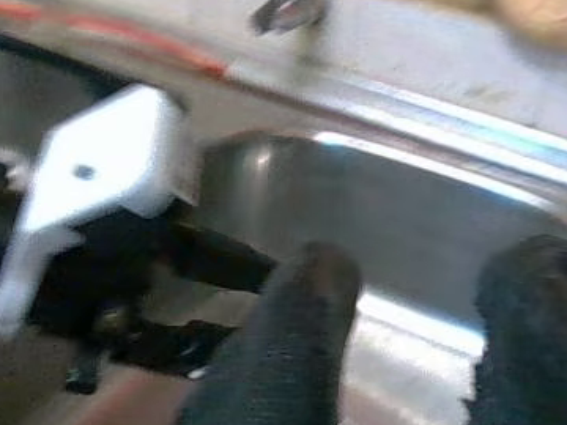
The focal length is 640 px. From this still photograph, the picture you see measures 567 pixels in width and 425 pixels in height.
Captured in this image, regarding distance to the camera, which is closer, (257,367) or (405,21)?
(257,367)

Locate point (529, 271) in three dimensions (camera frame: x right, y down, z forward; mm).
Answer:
(33, 8, 82)

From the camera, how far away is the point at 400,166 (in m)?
0.52

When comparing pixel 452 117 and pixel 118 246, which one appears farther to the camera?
pixel 452 117

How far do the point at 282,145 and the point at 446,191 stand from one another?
14.3 cm

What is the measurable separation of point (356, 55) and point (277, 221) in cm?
17.9

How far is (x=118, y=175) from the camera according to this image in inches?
7.97

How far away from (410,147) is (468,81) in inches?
3.46

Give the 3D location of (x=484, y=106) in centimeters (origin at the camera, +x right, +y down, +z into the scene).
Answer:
(18.2, -9.7, 55.6)

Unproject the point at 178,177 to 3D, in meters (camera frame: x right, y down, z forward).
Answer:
(-0.033, -0.012, 0.212)

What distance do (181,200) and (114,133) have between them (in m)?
0.03

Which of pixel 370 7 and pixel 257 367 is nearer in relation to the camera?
pixel 257 367

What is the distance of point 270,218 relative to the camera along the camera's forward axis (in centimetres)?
56.1

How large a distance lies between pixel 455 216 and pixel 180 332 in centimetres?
30.3

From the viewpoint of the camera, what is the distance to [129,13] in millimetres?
718

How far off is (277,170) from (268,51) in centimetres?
16.3

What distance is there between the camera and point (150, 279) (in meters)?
0.24

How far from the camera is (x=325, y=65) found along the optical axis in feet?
2.04

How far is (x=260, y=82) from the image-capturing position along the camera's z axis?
62.0 centimetres

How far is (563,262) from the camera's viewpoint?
85 millimetres

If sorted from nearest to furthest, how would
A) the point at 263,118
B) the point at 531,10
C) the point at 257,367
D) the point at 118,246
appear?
the point at 257,367 < the point at 118,246 < the point at 531,10 < the point at 263,118

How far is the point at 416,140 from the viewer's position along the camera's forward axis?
1.811 feet

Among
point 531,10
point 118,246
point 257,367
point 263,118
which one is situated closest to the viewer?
point 257,367
